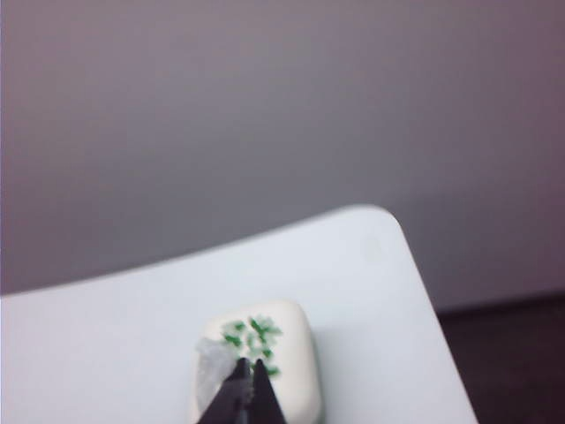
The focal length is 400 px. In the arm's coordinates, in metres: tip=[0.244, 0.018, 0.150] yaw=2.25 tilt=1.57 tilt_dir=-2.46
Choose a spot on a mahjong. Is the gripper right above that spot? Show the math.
Mahjong: at (287, 354)
Going straight down, the gripper lands: below the picture
Offset right in the picture ≈ -0.034 m
Offset up in the picture ≈ 0.120 m
Picture right, in the arm's axes = (cos(yaw), sin(yaw)) = (cos(2.25), sin(2.25)) = (-0.628, 0.778)
Picture up, in the arm's axes = (-sin(yaw), cos(yaw)) = (-0.778, -0.628)
Move = offset right × picture right + offset up × picture up = -0.034 × (-0.628, 0.778) + 0.120 × (-0.778, -0.628) = (-0.072, -0.102) m
Target = tip + move = (0.244, 0.018) + (-0.072, -0.102) = (0.172, -0.084) m
Length of the move = √((-0.072)² + (-0.102)²) = 0.125 m
Lined up (within 0.02 m)? 0.125 ≥ 0.02, so no
